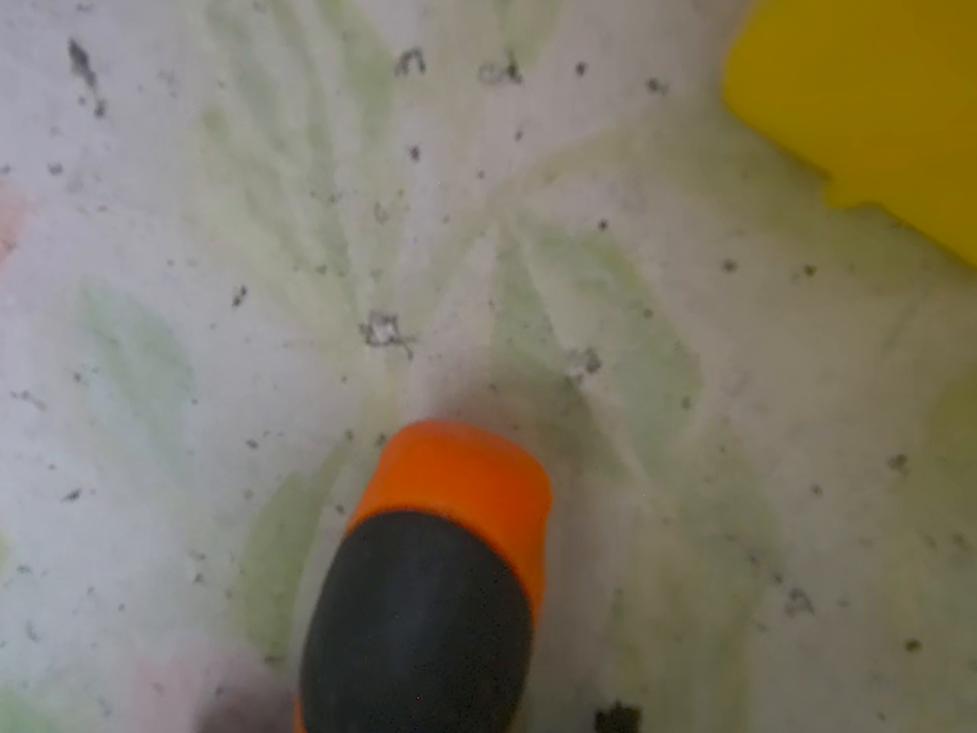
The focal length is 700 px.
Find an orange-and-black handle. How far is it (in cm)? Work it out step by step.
Pixel: (421, 631)
Endpoints: (299, 686), (512, 728)
Apparent span = sqrt((512 - 299)**2 + (728 - 686)**2) = 217 px
Actual span ~ 2.4 cm
Depth = focal length * actual span / apparent span = 700 * 2.4 / 217 = 7.7 cm
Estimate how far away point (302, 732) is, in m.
0.079
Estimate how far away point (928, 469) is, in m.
0.091
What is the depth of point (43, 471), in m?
0.097
